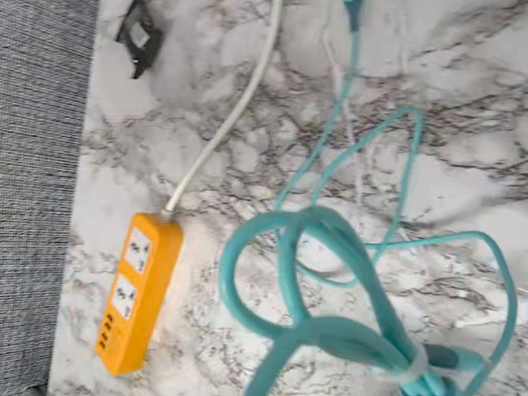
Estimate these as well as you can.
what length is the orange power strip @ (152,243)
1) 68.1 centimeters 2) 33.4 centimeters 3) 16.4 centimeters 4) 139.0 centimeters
3) 16.4 centimeters
